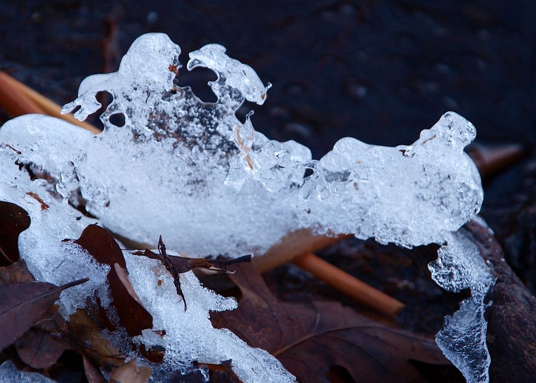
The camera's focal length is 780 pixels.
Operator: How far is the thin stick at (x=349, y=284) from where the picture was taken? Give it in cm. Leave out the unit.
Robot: 41.3
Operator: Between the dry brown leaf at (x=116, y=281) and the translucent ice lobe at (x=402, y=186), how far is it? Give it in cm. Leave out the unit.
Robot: 13.1
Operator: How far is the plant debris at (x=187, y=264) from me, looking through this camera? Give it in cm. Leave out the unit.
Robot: 30.3
